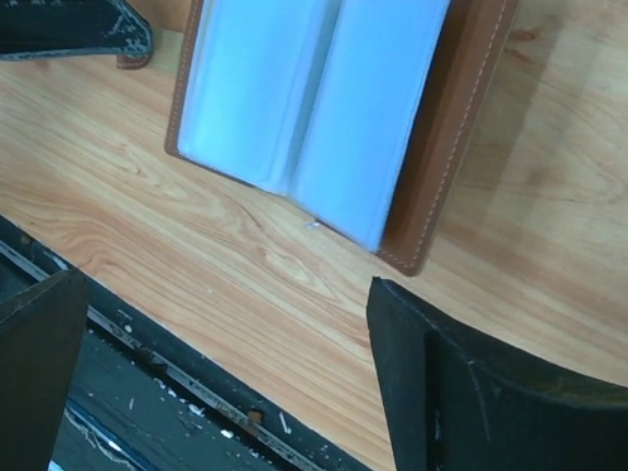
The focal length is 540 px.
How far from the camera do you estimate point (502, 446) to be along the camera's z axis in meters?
0.07

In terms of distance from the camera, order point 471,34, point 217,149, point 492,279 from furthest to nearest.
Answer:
point 217,149
point 492,279
point 471,34

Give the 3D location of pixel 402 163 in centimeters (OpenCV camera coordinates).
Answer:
(3.5, -2.9, 22.5)

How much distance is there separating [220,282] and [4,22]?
0.530ft

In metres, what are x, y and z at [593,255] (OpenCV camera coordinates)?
(0.104, 0.007, 0.218)

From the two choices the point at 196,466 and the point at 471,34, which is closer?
the point at 471,34

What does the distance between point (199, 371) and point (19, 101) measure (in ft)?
0.68

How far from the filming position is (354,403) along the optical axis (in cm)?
27.2

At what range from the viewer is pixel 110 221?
31.4 cm

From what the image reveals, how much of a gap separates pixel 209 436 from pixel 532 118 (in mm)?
239

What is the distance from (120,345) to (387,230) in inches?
7.89

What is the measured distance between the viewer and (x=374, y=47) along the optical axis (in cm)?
20.9

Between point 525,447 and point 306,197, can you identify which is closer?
point 525,447

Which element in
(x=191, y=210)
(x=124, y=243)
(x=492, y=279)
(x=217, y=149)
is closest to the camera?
(x=492, y=279)

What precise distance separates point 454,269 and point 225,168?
0.11m

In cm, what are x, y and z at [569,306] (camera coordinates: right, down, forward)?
(9.8, 2.7, 22.5)

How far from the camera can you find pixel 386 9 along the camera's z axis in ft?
0.66

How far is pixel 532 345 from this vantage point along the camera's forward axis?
9.19 inches

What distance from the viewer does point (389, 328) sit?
0.423 feet

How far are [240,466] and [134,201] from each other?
0.538ft

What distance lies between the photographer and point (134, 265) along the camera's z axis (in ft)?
1.03

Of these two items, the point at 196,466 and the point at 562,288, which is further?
the point at 196,466

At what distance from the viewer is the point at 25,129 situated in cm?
32.8
